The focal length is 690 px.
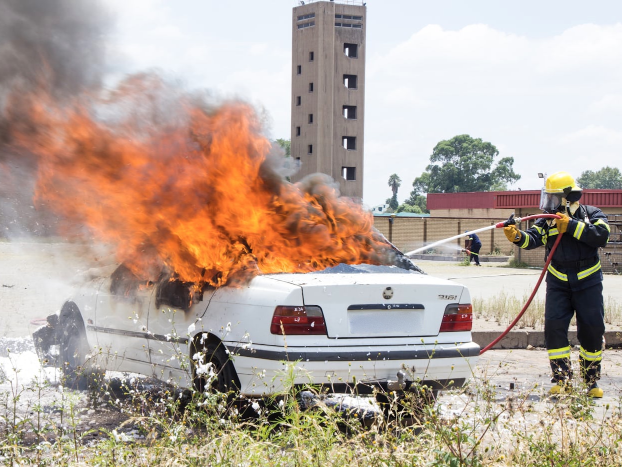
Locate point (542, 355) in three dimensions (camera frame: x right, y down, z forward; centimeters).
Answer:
(291, 153, 865)

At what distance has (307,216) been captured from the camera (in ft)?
19.0

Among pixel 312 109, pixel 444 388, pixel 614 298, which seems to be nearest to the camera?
pixel 444 388

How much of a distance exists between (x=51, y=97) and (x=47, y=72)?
257mm

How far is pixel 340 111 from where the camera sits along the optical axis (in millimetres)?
59522

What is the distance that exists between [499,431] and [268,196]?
9.07ft

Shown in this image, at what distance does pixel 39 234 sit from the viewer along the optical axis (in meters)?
7.81

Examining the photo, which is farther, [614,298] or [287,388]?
[614,298]

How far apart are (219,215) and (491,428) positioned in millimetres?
2889

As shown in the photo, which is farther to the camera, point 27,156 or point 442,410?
point 27,156

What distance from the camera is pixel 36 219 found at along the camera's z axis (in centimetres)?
748

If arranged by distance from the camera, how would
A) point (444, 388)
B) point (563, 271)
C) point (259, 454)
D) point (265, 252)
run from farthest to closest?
point (563, 271)
point (265, 252)
point (444, 388)
point (259, 454)

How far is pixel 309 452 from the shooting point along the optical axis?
11.0ft

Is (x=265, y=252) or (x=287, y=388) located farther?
(x=265, y=252)

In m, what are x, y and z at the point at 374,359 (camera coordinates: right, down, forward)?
(0.44, 0.87, 4.78)

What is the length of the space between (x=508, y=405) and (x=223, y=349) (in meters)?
2.10

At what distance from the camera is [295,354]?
4.56 m

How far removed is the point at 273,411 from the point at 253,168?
2674 mm

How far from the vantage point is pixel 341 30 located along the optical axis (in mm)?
58397

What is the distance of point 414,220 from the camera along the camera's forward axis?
153 ft

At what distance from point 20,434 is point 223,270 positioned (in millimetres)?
1888

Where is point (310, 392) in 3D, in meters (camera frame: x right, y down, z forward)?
(0.00, 1.02, 4.43)

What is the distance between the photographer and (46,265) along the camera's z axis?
349 inches
